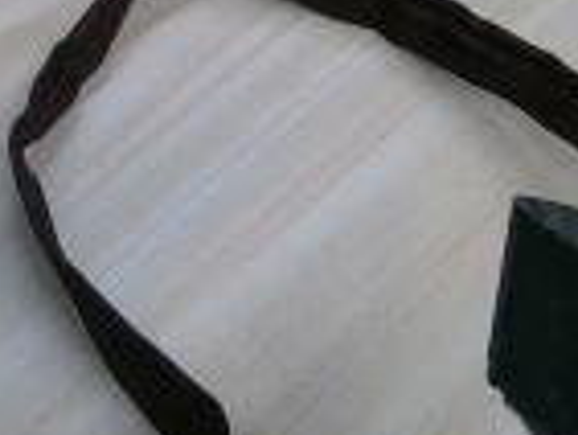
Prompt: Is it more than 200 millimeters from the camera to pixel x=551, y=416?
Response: nope

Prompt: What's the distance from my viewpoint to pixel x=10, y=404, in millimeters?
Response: Estimated at 141 millimeters.

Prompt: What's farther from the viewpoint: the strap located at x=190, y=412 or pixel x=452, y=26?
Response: It's pixel x=452, y=26.

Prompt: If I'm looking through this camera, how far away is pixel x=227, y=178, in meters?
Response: 0.170 meters, roughly.

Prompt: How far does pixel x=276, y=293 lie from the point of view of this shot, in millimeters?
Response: 160 millimeters from the camera.

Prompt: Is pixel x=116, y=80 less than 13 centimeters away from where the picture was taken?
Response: nope

